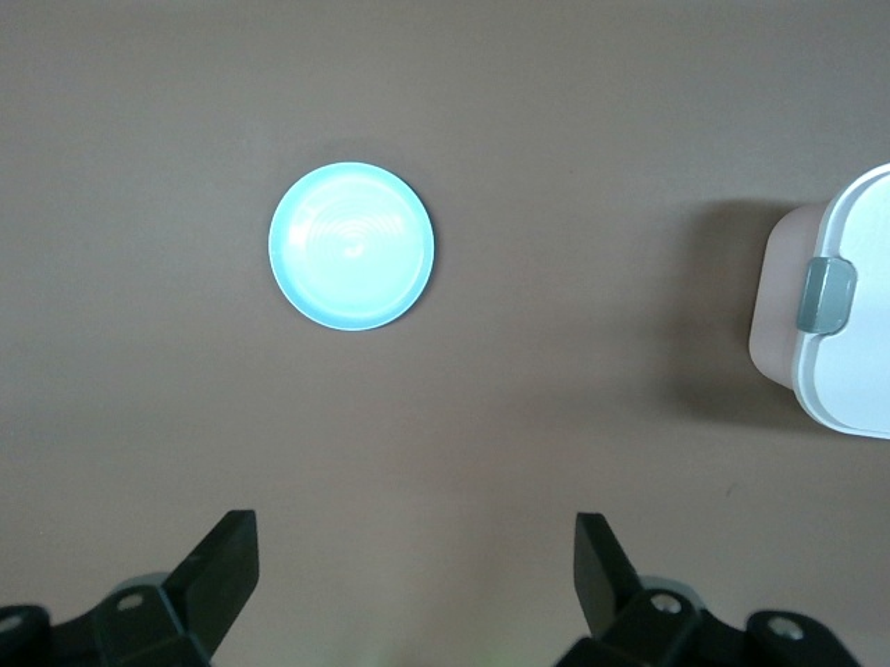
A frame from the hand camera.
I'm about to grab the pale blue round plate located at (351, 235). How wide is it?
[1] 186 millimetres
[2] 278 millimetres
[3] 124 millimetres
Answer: 1
